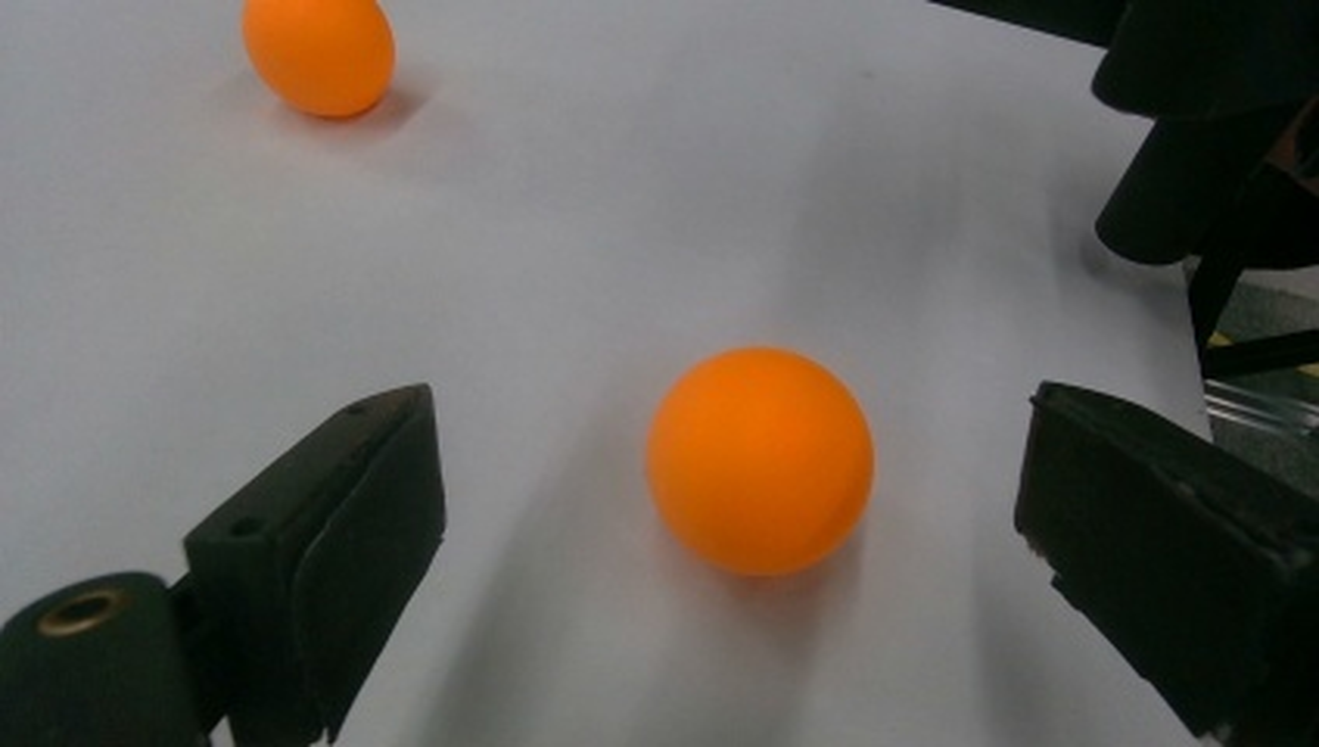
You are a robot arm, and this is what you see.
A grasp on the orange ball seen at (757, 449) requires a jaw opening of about 38 millimetres.
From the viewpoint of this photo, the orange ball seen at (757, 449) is 105 millimetres away.
